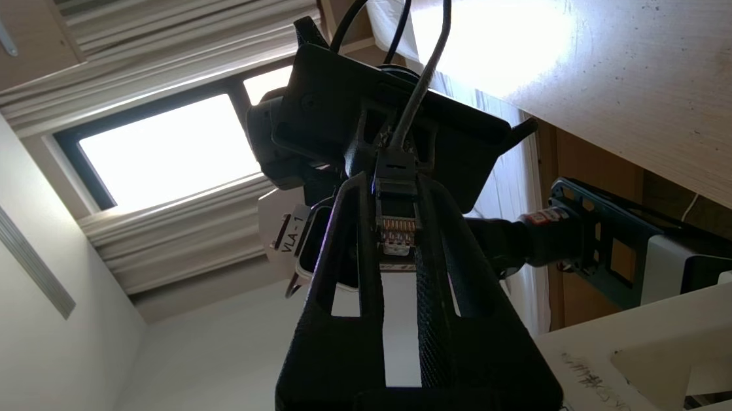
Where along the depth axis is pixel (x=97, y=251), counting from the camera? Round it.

Looks like 287 centimetres.

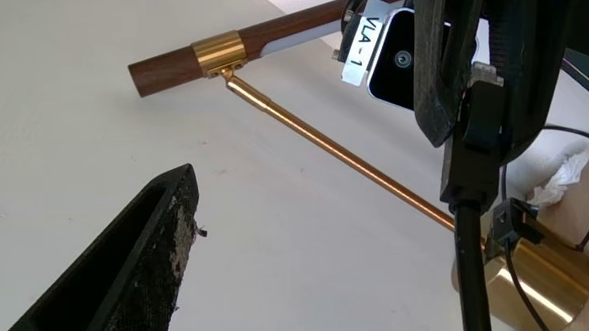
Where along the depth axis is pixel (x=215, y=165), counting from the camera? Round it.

Looks like 54 centimetres.

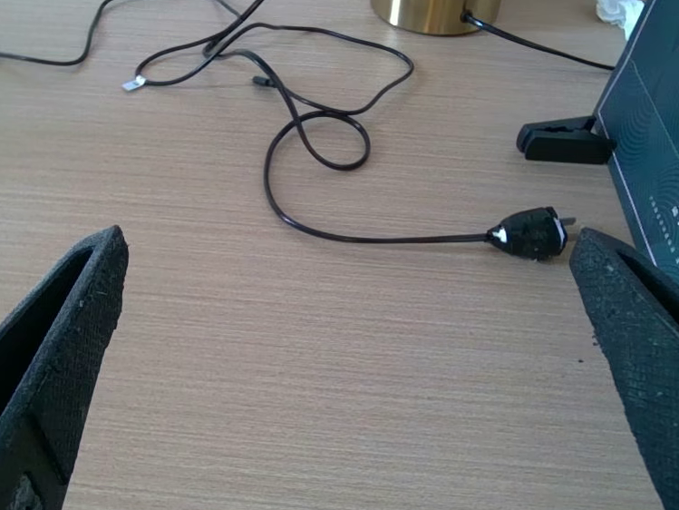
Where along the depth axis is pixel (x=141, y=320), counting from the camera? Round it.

Looks like 31 centimetres.

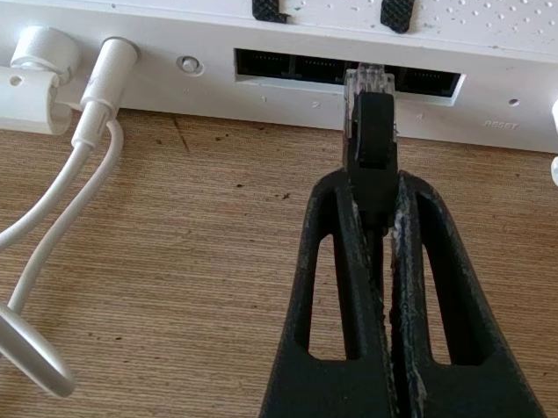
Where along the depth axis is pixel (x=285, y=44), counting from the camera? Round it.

Looks like 13 centimetres.

